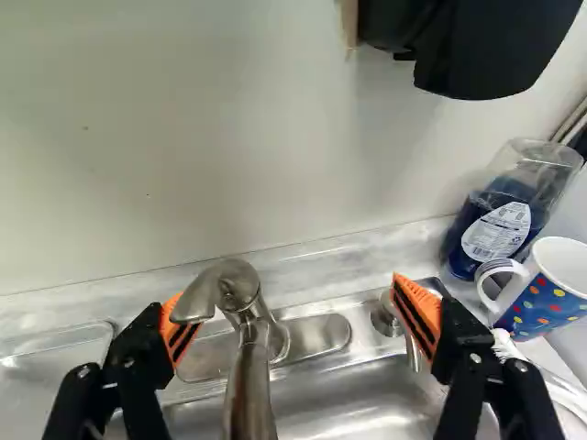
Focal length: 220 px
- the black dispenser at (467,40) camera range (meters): 0.12
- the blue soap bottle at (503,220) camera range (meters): 0.27
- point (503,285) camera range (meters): 0.30
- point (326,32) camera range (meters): 0.18
